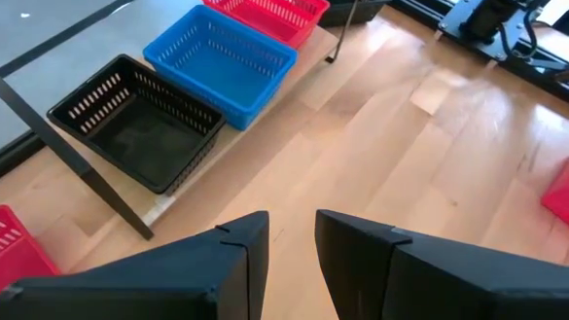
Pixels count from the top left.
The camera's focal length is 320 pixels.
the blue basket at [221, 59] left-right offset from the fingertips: Left: 67 millimeters.
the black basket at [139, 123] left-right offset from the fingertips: Left: 169 millimeters.
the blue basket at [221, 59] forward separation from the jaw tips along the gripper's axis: 382 millimeters.
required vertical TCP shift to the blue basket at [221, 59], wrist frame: Up: 55 millimeters.
